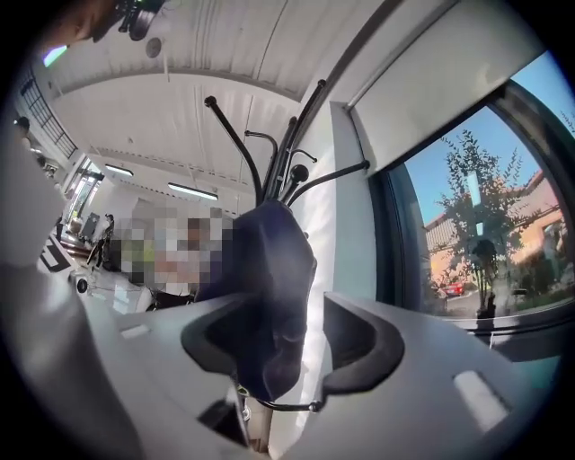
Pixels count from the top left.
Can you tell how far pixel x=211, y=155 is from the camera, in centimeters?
189.6

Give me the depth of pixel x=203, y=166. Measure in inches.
84.5

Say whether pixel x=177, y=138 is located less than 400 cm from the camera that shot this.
Yes.

